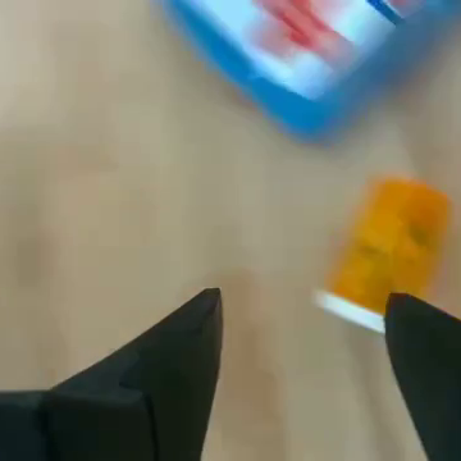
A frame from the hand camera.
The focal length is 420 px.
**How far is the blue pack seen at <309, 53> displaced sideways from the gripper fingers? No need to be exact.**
1 centimeter right

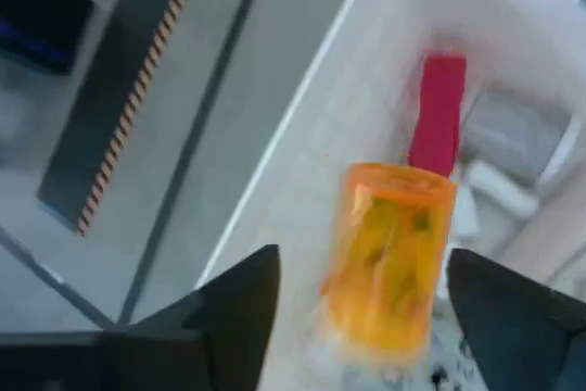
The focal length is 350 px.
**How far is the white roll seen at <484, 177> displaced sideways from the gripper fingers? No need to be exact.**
15 centimeters right

